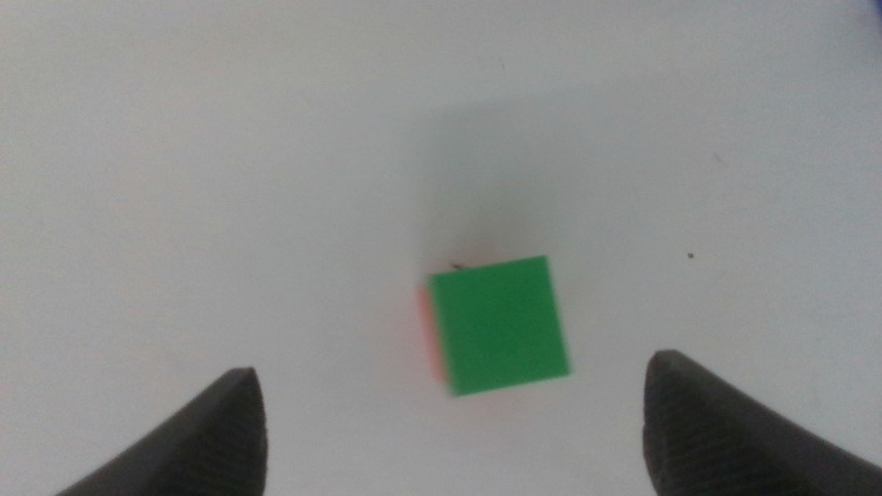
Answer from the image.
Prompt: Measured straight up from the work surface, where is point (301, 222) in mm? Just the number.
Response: 0

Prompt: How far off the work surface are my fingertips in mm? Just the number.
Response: 218

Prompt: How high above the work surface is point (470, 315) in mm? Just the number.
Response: 106

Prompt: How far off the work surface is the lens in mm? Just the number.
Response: 339

